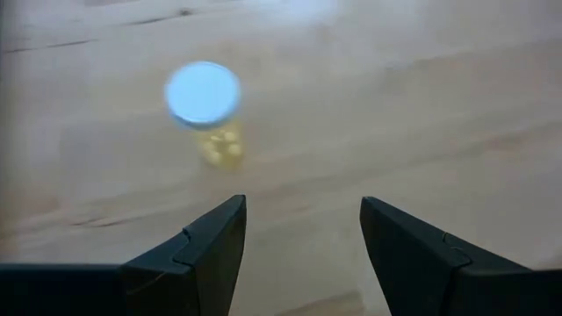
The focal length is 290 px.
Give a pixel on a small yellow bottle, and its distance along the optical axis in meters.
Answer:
(208,104), 0.100 meters

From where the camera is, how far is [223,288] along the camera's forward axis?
7.7cm

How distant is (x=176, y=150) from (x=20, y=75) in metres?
0.10

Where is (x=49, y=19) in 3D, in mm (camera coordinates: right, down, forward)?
(-149, -90, 179)

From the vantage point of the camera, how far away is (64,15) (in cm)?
18.1

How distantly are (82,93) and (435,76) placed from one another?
22.1 centimetres

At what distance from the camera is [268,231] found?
0.15 meters

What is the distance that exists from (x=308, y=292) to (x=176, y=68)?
150mm

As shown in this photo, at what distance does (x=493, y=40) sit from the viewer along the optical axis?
20.3 centimetres

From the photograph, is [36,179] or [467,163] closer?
[36,179]

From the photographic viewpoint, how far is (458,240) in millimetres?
71

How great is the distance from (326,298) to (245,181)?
2.86 inches

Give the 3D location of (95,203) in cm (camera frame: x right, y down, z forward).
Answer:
(-9.8, 2.2, 14.7)

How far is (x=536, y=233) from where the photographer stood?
6.31 inches

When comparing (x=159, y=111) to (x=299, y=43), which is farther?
(x=299, y=43)

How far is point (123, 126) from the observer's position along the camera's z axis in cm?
16.1

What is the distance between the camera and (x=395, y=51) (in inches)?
7.62

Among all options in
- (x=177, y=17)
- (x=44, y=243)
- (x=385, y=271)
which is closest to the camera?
(x=385, y=271)
